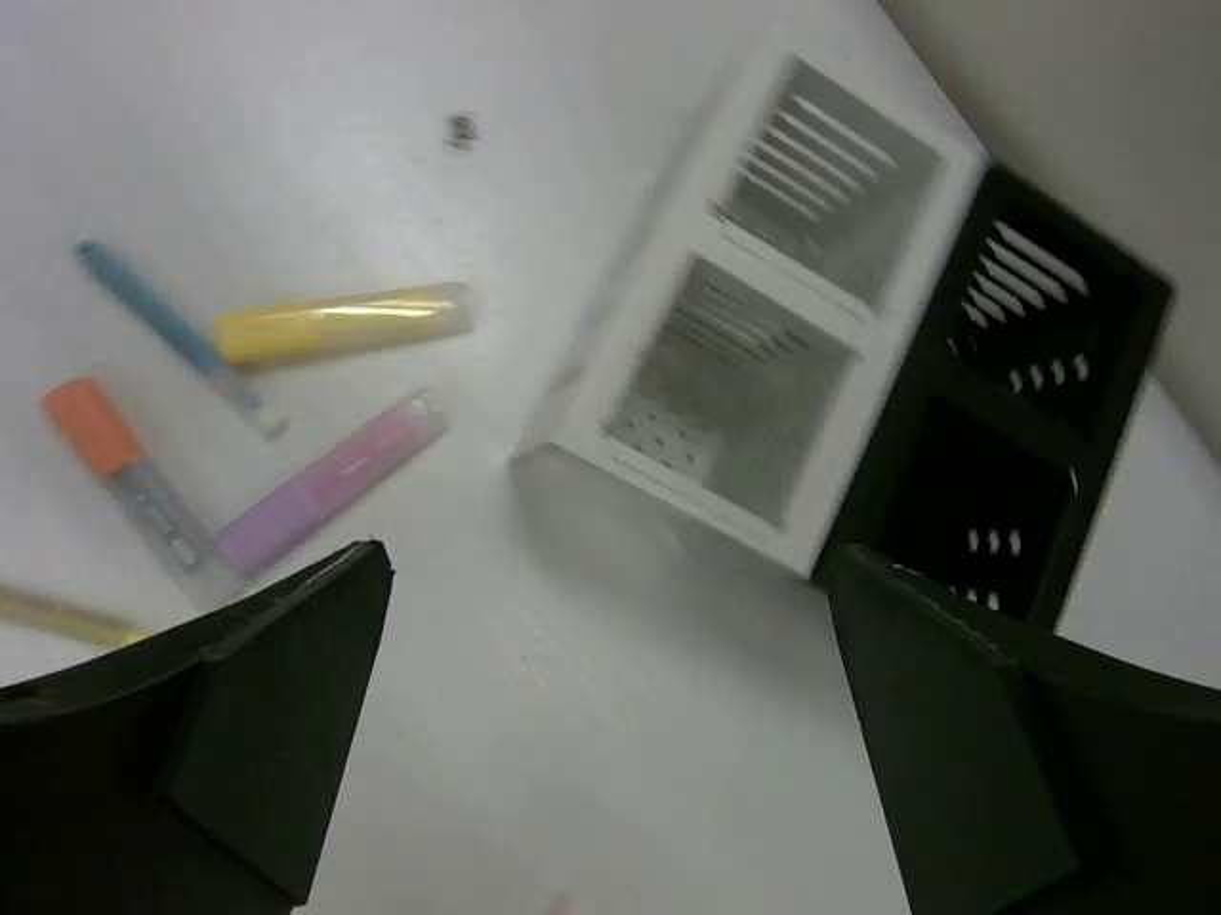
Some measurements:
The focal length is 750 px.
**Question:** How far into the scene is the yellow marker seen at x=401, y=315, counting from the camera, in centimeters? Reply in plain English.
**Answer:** The estimated depth of the yellow marker seen at x=401, y=315 from the camera is 36 centimeters.

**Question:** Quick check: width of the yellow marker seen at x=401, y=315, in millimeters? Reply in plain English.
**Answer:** The real width of the yellow marker seen at x=401, y=315 is roughly 24 millimeters.

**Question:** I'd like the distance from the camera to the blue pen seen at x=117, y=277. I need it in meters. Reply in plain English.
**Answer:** In this image, the depth of the blue pen seen at x=117, y=277 is roughly 0.34 meters.

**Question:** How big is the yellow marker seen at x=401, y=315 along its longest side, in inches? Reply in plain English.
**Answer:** Physically, the yellow marker seen at x=401, y=315 is about 5 inches in length.

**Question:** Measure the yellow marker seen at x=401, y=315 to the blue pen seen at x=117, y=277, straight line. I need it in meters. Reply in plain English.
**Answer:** The yellow marker seen at x=401, y=315 and the blue pen seen at x=117, y=277 are 0.13 meters apart.

